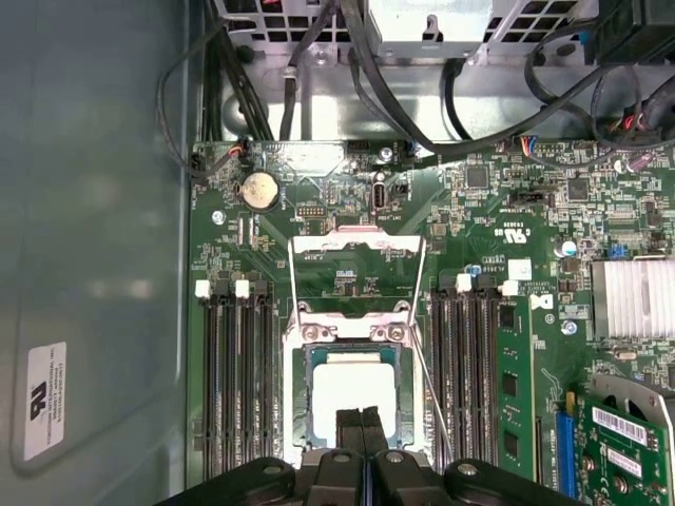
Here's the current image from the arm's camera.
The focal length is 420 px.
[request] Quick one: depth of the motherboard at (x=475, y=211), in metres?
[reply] 0.237
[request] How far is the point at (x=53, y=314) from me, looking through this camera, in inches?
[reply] 4.7
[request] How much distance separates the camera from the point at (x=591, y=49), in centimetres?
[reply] 19.6
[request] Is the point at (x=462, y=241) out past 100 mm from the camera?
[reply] yes
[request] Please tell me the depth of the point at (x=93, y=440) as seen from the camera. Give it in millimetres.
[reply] 143
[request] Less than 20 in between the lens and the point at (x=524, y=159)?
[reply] yes
